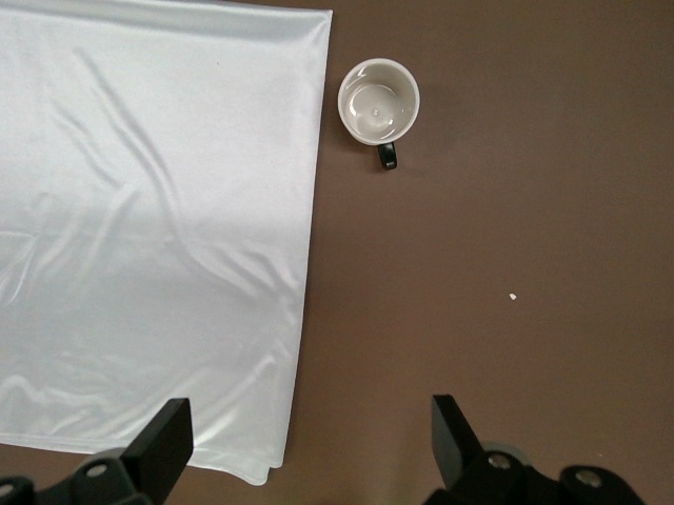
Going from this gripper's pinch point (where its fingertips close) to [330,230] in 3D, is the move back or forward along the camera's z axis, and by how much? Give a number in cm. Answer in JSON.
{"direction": "forward", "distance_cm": 41.7}

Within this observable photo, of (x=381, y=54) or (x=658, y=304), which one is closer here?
(x=381, y=54)

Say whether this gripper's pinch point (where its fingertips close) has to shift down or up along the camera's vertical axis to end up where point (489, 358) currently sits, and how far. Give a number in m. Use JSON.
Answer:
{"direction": "down", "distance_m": 0.095}

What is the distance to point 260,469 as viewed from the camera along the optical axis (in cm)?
65.2

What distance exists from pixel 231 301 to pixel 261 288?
51 mm

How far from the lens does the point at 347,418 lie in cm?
63.3

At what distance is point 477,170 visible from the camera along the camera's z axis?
55.6cm

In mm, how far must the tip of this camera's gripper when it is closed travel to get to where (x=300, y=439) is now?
536

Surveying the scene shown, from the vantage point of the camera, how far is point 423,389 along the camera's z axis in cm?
61.8

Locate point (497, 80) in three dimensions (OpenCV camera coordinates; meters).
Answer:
(0.209, -0.230, 0.534)

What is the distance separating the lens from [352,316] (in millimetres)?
602

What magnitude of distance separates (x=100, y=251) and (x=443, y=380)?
21.60 inches

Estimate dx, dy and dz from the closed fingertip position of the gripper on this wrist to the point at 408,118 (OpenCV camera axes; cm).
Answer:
(9.3, -22.3, 32.4)

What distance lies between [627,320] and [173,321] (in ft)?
2.195

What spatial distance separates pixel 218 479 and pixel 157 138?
54.5 centimetres

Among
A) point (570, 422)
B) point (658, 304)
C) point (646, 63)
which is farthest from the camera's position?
point (570, 422)

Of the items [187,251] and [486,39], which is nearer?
[486,39]

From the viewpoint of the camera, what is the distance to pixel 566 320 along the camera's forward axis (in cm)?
58.8

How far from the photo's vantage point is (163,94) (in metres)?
0.556

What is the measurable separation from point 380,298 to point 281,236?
6.66 inches

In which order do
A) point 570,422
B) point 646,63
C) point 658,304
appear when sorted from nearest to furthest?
point 646,63 < point 658,304 < point 570,422

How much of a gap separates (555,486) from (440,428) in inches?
1.59

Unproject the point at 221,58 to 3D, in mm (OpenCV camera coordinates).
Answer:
(-158, -264, 544)

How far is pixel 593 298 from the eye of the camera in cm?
58.0

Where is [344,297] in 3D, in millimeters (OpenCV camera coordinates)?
(8, 63, 598)

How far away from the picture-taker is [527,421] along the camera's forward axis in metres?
0.620

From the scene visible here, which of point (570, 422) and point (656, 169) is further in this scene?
point (570, 422)
